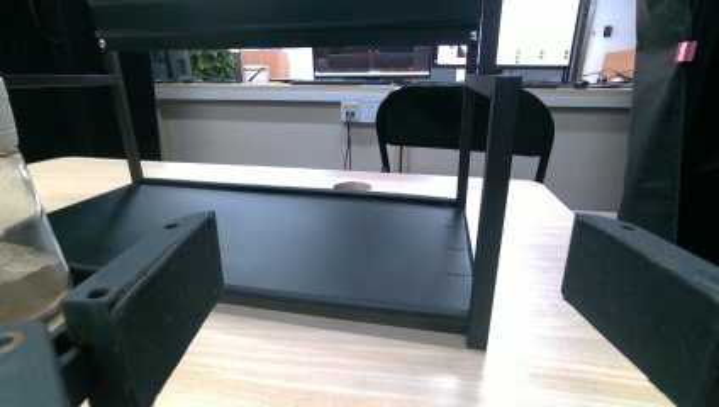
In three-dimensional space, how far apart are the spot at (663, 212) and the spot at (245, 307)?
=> 137.4 cm.
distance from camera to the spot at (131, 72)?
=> 139.1 cm.
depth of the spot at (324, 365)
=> 21.7 cm.
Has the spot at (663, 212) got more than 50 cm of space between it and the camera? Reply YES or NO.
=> YES.
